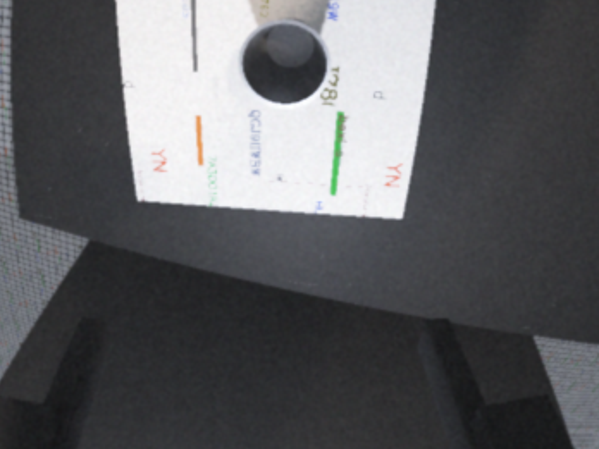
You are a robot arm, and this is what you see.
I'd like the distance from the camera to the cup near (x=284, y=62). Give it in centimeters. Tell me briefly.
Somewhere near 39.3 centimeters.
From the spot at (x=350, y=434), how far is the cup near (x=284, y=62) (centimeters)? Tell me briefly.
I'd say 54.3 centimeters.
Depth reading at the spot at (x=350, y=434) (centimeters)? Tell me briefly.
65.5 centimeters.
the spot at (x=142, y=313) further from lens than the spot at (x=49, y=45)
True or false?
True.
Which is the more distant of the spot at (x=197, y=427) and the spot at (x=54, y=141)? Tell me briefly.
I think the spot at (x=197, y=427).
